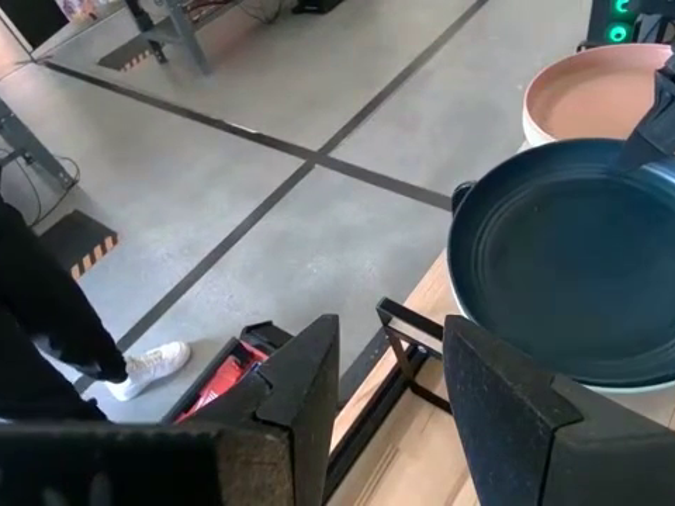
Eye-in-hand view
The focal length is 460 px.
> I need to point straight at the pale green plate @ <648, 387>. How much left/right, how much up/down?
6.4 inches right, 4.3 inches down
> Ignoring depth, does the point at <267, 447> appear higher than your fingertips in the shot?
no
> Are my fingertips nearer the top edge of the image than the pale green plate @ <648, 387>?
yes
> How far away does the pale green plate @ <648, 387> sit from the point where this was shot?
10.5 inches
